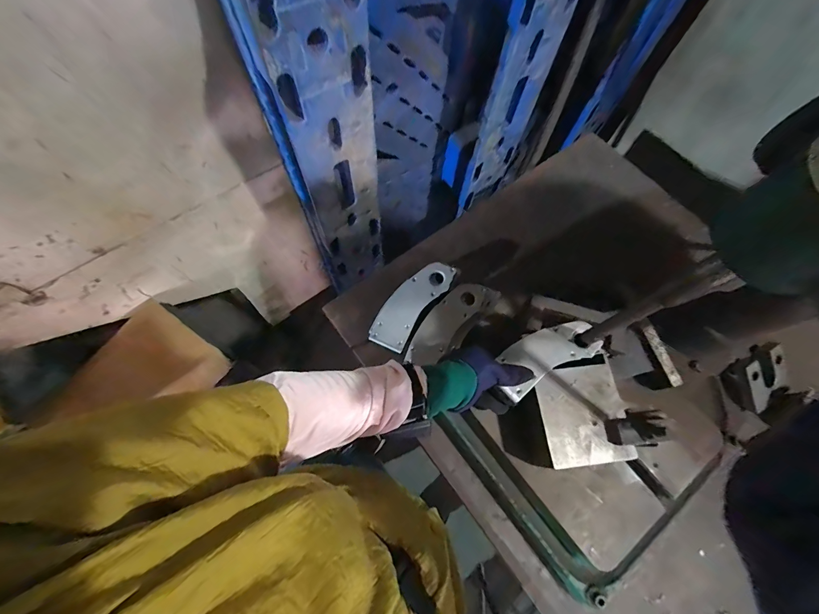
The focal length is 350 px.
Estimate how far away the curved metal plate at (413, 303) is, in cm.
59.1
